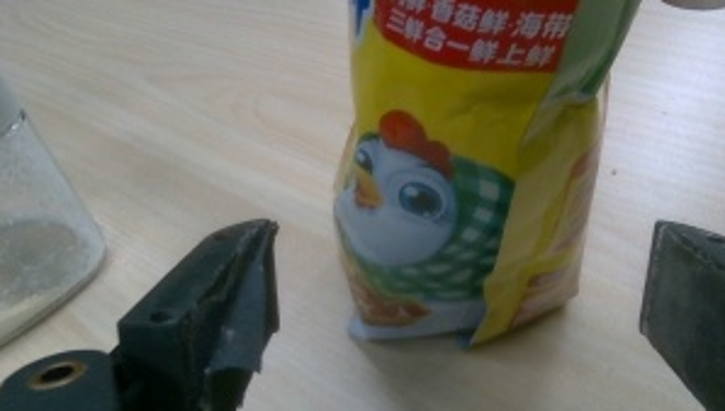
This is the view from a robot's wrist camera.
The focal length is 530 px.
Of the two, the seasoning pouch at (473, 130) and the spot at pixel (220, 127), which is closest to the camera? The seasoning pouch at (473, 130)
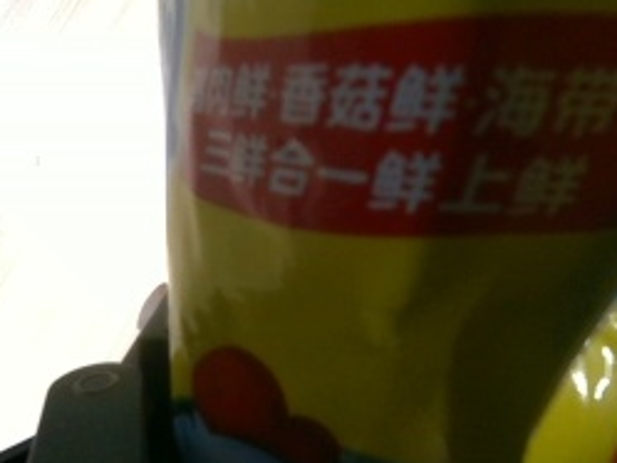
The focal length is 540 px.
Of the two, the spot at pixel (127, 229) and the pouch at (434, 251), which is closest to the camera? The pouch at (434, 251)
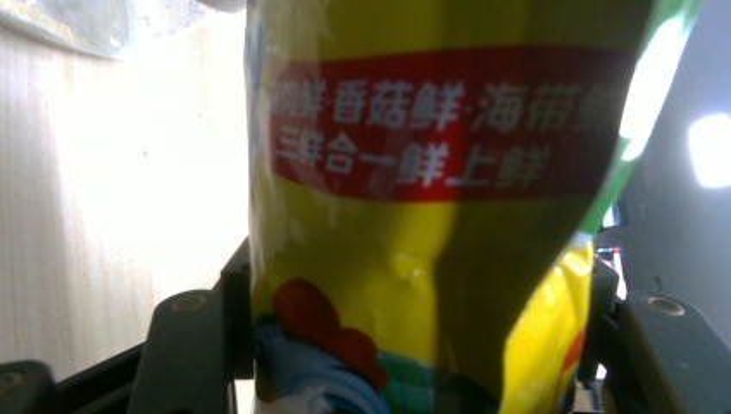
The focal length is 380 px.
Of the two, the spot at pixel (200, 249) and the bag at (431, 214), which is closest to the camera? The bag at (431, 214)
